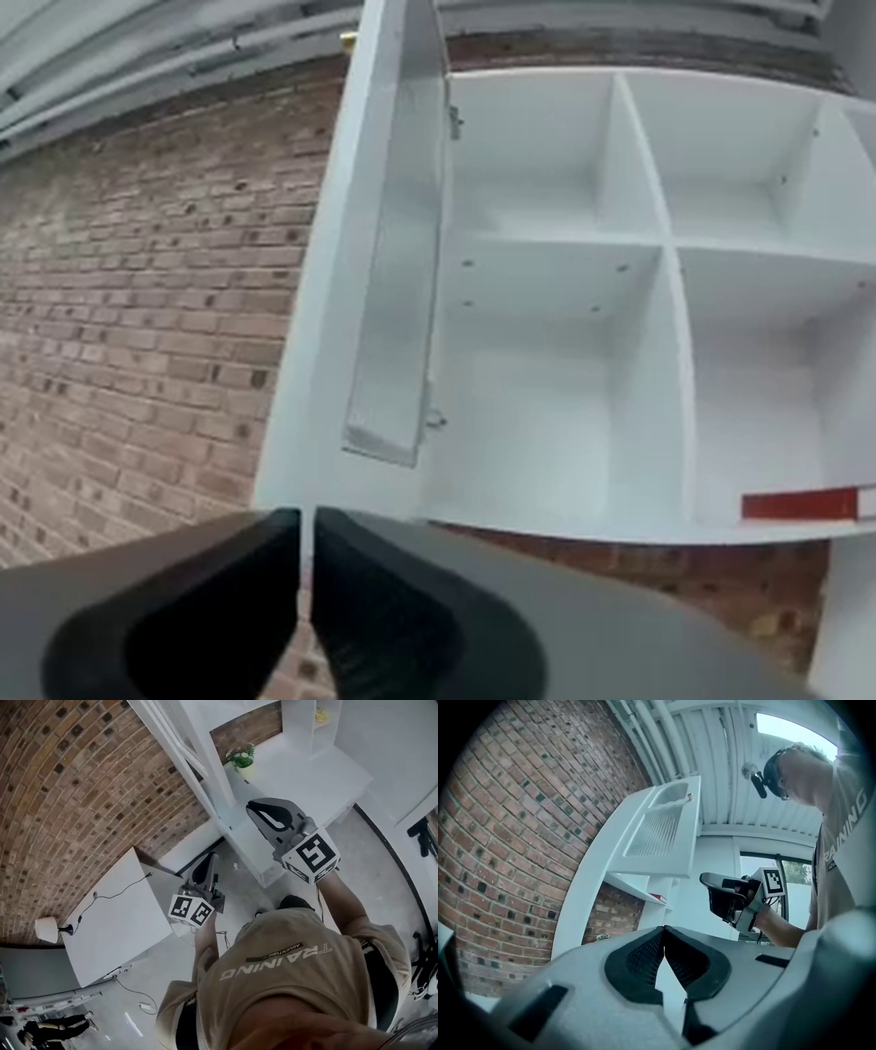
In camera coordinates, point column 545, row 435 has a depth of 65.2cm.
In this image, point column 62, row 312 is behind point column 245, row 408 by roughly 11.8cm.
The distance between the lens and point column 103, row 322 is 86.0cm.
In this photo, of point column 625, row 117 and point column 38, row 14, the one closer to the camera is point column 625, row 117.
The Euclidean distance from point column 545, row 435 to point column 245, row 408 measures 56.9cm.
